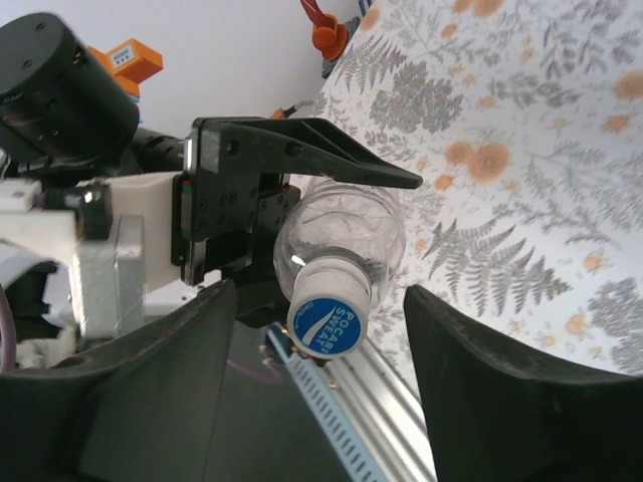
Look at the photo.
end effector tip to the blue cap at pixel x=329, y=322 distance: 0.019m
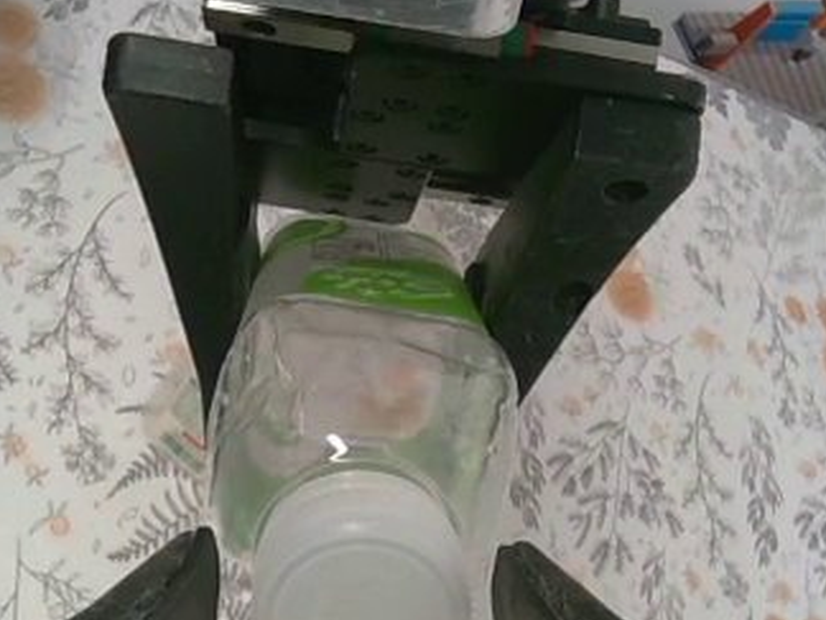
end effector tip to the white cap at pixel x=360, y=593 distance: 0.007m
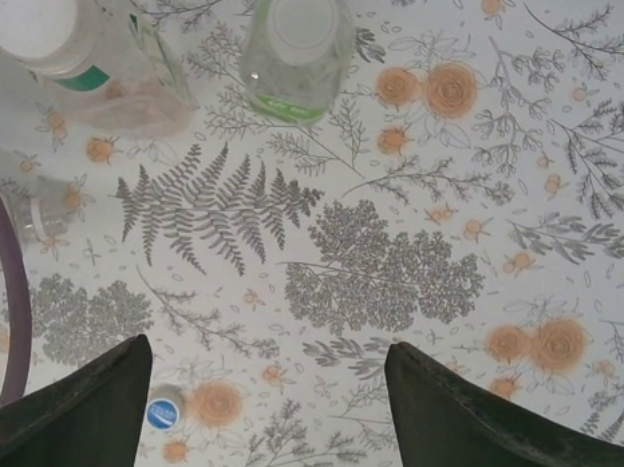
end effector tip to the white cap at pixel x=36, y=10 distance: 0.151m
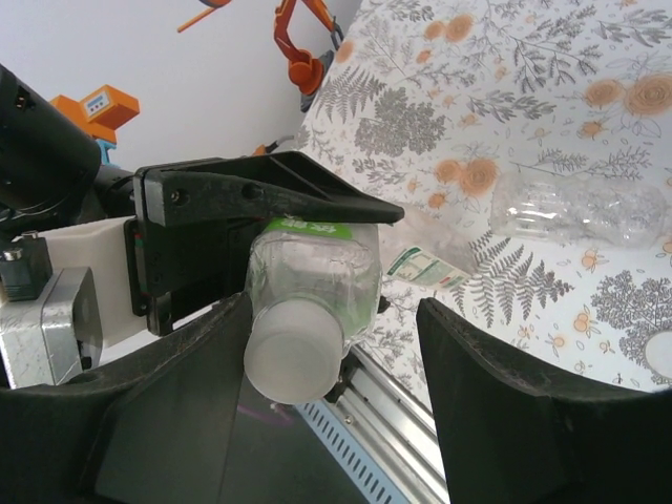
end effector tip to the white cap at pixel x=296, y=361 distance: 0.026m
